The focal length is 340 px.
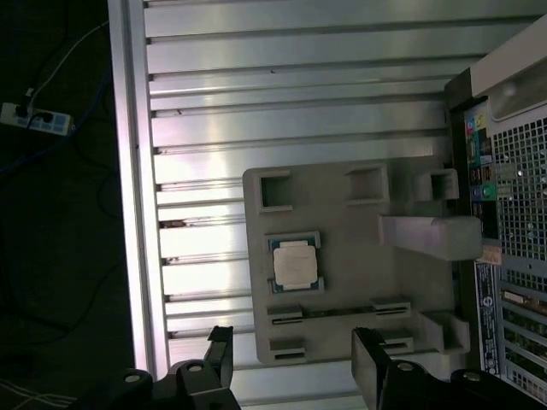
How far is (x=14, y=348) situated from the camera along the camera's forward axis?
1.162m

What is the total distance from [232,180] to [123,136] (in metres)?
0.124

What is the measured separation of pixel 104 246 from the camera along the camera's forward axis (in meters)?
1.163

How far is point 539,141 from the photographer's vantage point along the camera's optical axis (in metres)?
0.261

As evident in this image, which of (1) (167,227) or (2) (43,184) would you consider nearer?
(1) (167,227)

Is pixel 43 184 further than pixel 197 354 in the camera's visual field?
Yes

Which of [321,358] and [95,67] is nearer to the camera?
[321,358]

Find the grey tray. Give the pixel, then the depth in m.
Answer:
(342, 206), 0.359 m

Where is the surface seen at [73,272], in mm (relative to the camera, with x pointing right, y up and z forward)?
(-695, -221, 1163)

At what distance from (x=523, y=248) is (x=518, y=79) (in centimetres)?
14.4

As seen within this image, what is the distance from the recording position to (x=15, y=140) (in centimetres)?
113.5

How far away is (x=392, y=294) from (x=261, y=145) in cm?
21.3

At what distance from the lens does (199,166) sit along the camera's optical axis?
14.24 inches

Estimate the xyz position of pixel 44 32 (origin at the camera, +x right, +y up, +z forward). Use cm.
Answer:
(-79.1, 61.4, 115.6)

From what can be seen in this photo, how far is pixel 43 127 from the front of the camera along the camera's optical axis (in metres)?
1.135

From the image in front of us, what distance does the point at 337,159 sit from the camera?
0.364 metres

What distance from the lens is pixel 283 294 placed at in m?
0.346

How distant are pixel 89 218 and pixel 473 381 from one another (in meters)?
1.272
